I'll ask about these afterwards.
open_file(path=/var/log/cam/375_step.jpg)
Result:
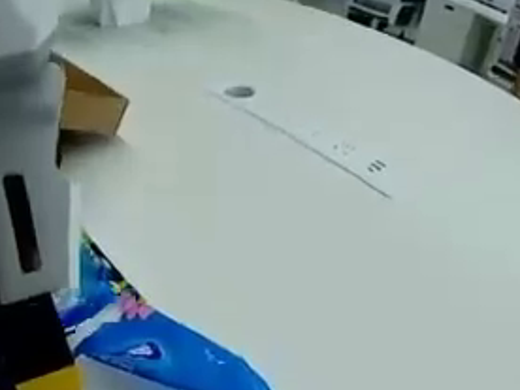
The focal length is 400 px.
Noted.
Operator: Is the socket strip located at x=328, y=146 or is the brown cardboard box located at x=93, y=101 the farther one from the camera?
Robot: That's the socket strip.
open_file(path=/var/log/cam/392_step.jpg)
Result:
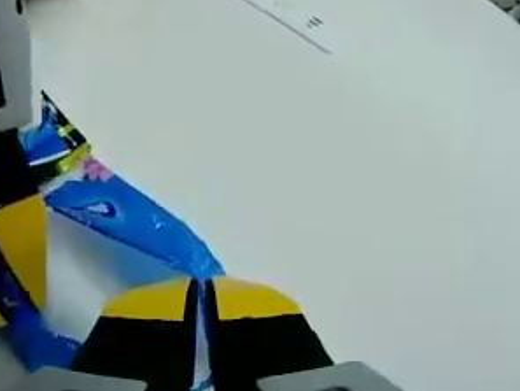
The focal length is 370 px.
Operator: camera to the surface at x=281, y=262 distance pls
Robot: The camera is 0.218 metres from the surface at x=281, y=262.
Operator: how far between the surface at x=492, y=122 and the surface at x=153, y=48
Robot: Around 0.377 metres.
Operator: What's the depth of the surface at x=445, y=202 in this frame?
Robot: Somewhere near 0.278 metres.
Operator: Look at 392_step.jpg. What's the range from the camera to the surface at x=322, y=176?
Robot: Looks like 0.259 metres.
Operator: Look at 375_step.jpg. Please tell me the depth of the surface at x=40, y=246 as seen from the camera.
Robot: The depth is 0.096 metres.
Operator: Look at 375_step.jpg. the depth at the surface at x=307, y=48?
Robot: I'd say 0.711 metres.
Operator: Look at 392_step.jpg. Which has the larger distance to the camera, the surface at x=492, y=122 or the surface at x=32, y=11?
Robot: The surface at x=492, y=122 is the farther one.
